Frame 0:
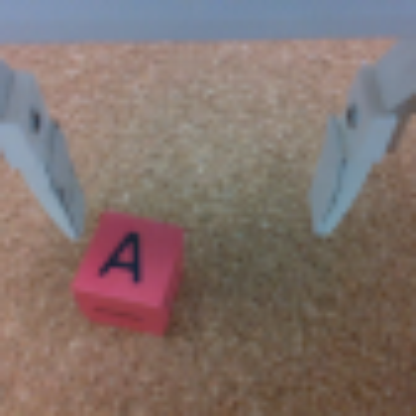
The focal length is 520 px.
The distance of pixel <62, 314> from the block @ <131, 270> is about four centimetres.
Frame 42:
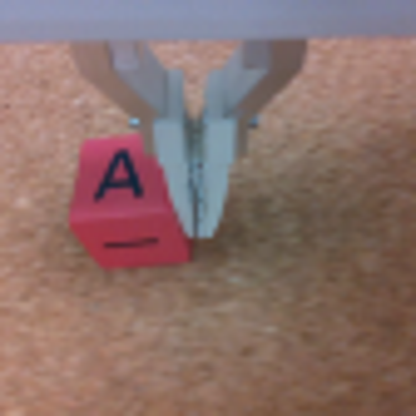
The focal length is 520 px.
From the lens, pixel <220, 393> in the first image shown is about twenty-one centimetres away.
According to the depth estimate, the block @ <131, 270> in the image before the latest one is twenty centimetres from the camera.
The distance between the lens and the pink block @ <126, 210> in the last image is twenty-four centimetres.
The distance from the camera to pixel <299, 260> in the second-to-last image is twenty-four centimetres.
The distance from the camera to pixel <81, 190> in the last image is twenty-five centimetres.
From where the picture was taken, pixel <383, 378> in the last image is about sixteen centimetres away.
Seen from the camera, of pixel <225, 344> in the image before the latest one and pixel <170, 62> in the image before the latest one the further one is pixel <170, 62> in the image before the latest one.
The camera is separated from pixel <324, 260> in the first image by twenty-four centimetres.
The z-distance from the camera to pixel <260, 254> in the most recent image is nineteen centimetres.
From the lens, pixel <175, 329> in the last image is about eighteen centimetres away.
